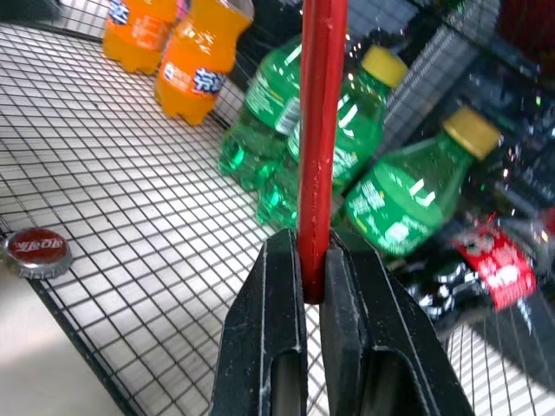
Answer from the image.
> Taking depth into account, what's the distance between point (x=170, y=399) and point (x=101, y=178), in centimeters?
About 15.2 centimeters.
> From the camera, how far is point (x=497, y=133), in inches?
About 7.9 inches.
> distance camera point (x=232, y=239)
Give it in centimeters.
About 26.0 centimeters.
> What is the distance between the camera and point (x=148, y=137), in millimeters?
About 304 millimeters.
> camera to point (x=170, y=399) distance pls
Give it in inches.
About 5.7 inches.
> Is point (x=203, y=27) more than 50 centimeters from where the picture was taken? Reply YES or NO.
NO.
